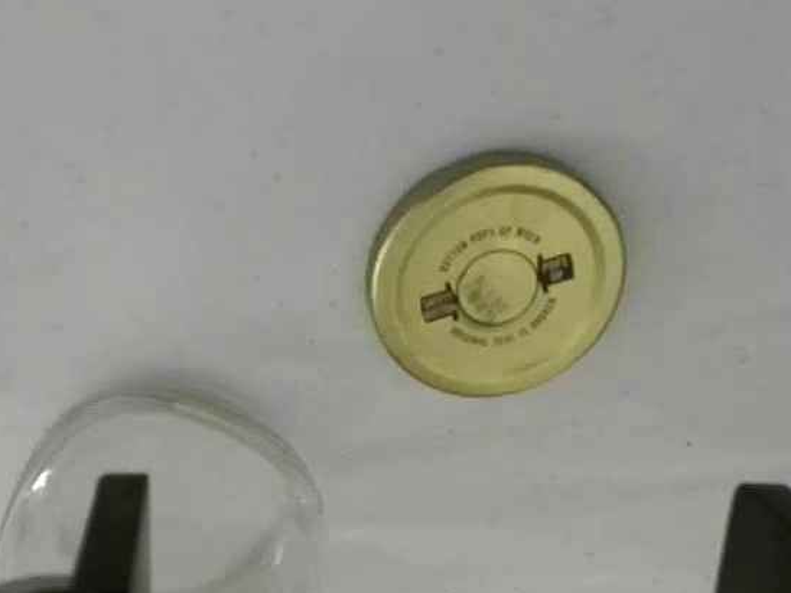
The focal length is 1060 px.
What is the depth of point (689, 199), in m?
0.277
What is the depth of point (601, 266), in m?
0.277
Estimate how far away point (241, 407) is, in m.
0.301
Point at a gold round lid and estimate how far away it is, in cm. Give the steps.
Location: (495, 258)
Edge pixels: (403, 366), (584, 185)
Size in pixels = √((584 - 403)² + (366 - 185)²) = 256 px
Physical size ≈ 6.6 cm
Distance = focal length · physical size / size in pixels = 1060 · 6.6 / 256 = 27.3 cm
